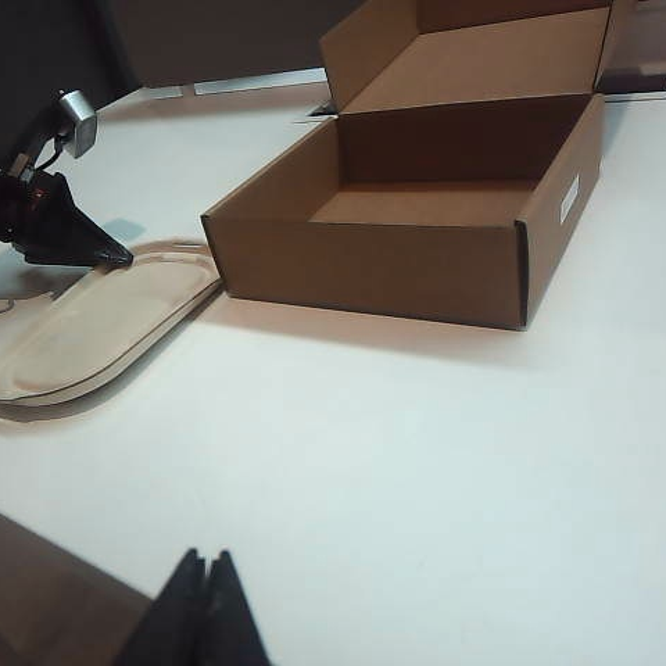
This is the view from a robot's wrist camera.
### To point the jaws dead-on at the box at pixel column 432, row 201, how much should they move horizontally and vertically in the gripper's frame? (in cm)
12.4 centimeters to the right, 8.4 centimeters down

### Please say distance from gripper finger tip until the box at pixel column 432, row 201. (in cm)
42.4 centimeters

